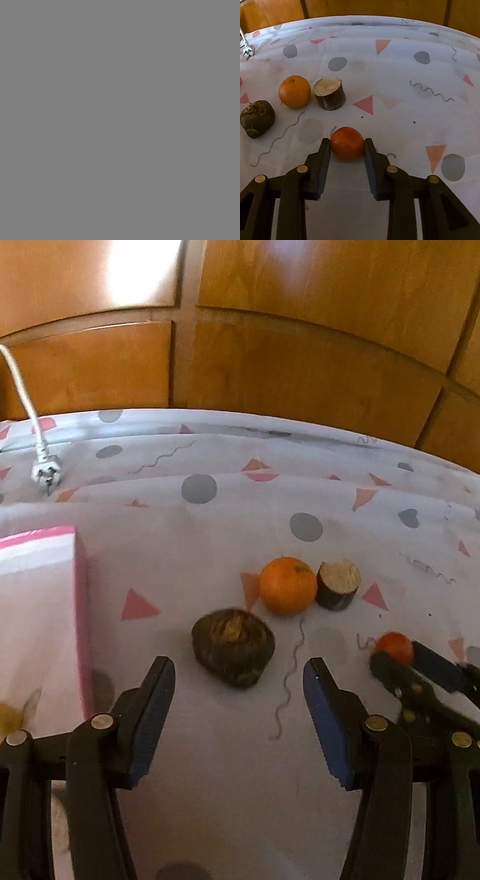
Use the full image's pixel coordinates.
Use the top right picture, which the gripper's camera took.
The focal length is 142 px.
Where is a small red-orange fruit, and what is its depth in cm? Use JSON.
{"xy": [347, 143], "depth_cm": 10.6}
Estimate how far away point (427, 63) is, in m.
0.194
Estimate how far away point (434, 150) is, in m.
0.113
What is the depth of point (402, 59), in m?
0.203
